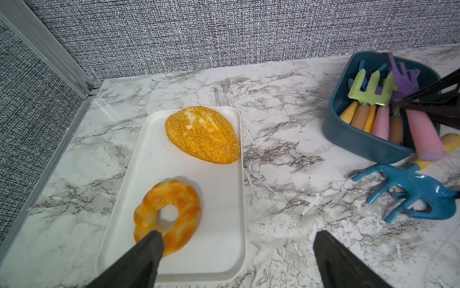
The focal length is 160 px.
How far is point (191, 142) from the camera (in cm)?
29.0
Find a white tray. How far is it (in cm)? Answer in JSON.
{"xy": [224, 199], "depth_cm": 27.3}
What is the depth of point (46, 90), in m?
0.398
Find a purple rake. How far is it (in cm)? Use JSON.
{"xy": [404, 79], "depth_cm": 30.6}
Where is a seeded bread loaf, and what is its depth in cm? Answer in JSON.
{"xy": [201, 135], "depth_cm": 28.3}
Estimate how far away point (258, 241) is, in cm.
24.2
